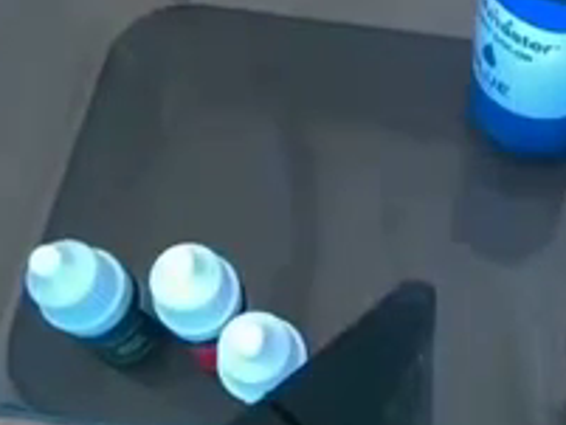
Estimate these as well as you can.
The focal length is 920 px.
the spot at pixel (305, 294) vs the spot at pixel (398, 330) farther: spot at pixel (305, 294)
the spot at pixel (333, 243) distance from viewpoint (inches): 9
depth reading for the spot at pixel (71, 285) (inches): 8
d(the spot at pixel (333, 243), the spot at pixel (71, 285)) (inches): 3
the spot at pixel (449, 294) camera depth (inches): 9
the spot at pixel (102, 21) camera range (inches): 11
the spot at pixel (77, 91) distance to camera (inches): 10
